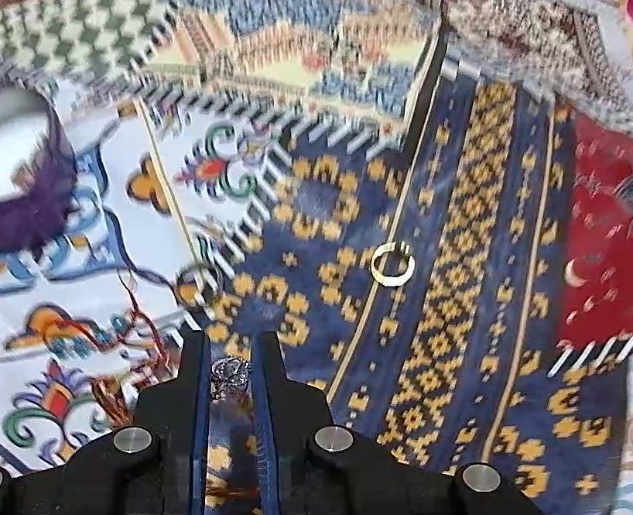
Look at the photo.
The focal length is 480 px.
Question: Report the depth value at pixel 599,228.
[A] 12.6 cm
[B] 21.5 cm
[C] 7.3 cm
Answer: [B] 21.5 cm

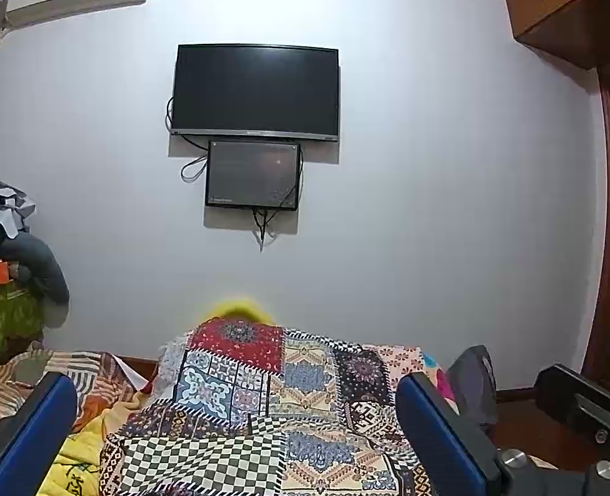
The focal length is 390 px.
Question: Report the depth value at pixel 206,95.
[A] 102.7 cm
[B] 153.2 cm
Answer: [B] 153.2 cm

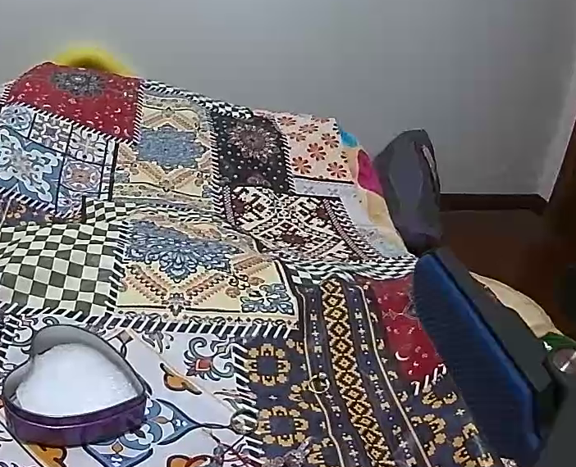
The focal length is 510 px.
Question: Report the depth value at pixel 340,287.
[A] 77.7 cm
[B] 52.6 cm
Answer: [B] 52.6 cm

